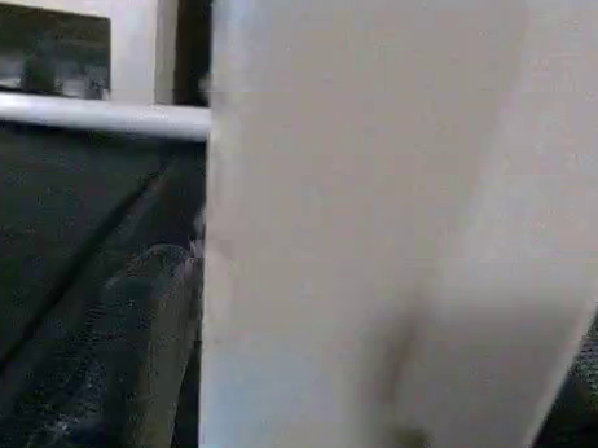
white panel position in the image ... [374, 163]
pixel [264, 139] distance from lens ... 54 mm
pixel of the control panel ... control panel not visible
